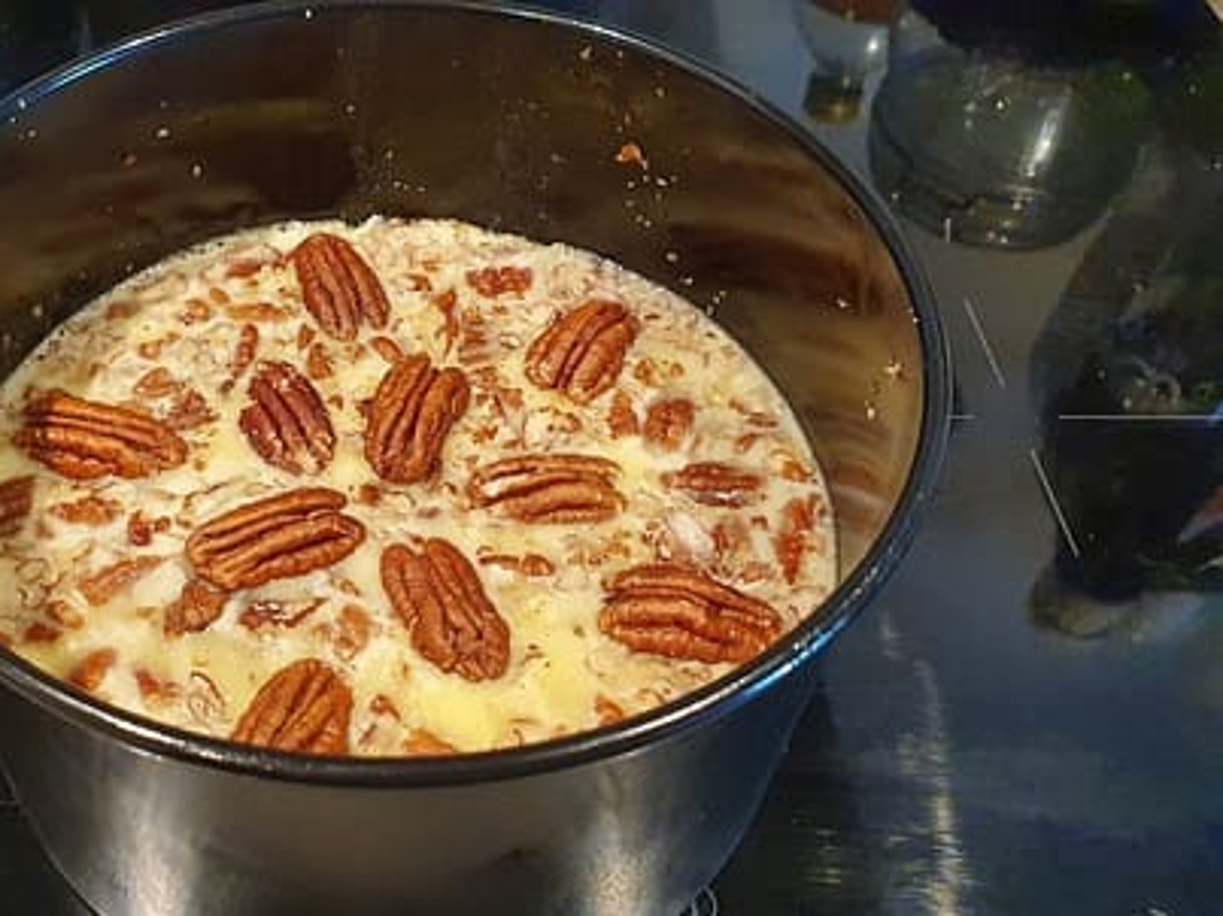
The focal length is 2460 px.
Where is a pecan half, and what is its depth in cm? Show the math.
Location: (687, 614)
Edges: (608, 599), (778, 632)
Apparent span = √((778 − 608)² + (632 − 599)²) = 173 px
Actual span ≈ 3.0 cm
Distance from the camera = focal length × actual span / apparent span = 2460 × 3.0 / 173 = 42.7 cm
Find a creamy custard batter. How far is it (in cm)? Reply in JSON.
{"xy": [341, 614], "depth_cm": 42.6}
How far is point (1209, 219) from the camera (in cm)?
54.6
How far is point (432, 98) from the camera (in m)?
0.490
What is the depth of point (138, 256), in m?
0.499
